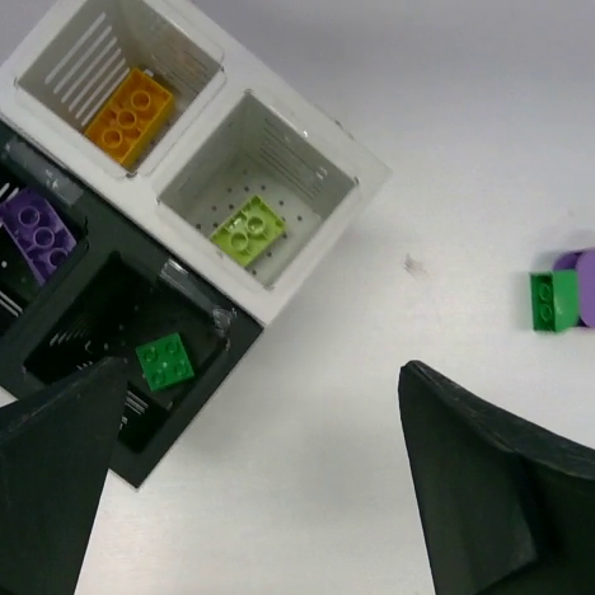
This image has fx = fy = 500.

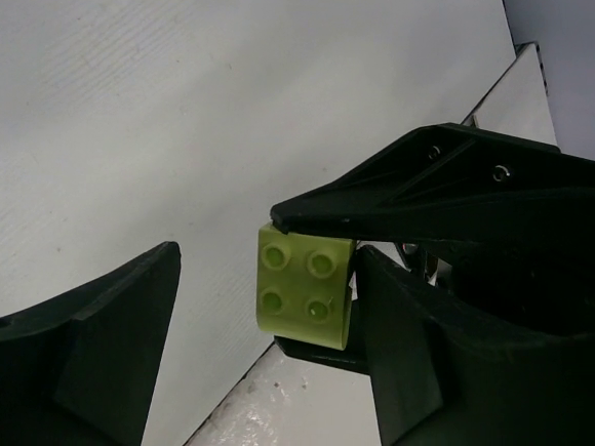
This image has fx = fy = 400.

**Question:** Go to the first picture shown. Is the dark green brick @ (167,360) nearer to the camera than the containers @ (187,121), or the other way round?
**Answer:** containers

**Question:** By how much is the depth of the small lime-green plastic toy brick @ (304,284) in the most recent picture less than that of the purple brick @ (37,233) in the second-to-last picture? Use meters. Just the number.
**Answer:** 0.179

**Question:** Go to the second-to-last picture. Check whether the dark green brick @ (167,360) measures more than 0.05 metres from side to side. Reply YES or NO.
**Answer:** NO

